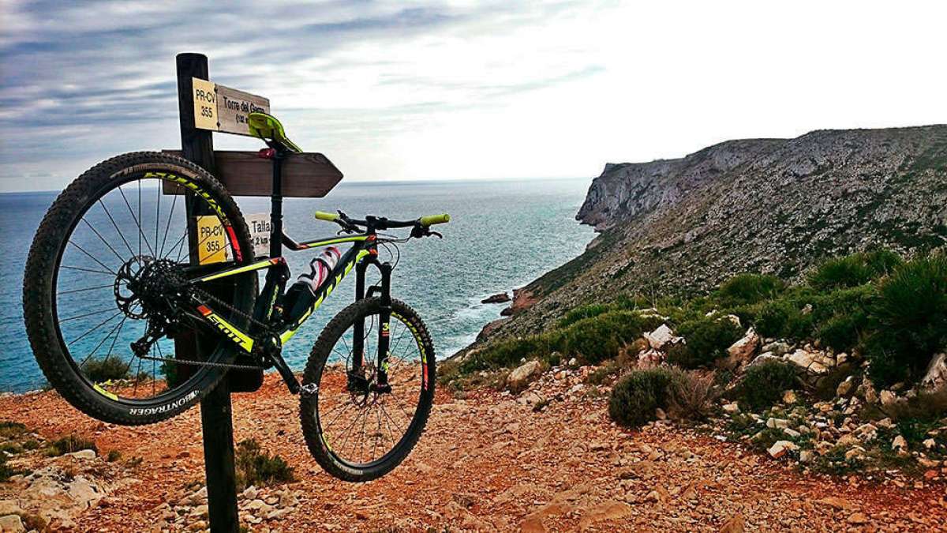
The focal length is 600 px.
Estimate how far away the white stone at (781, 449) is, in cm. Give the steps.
Endpoints: (768, 454), (794, 442)
True span: about 29.5 cm
Span in the image = sqrt((794 - 768)^2 + (454 - 442)^2) = 29 px
Depth = focal length * true span / span in the image = 600 * 29.5 / 29 = 610.3 cm
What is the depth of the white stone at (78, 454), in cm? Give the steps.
Endpoints: (64, 454), (96, 457)
True span: about 40.7 cm
Span in the image = sqrt((96 - 64)^2 + (457 - 454)^2) = 32 px
Depth = focal length * true span / span in the image = 600 * 40.7 / 32 = 763.1 cm
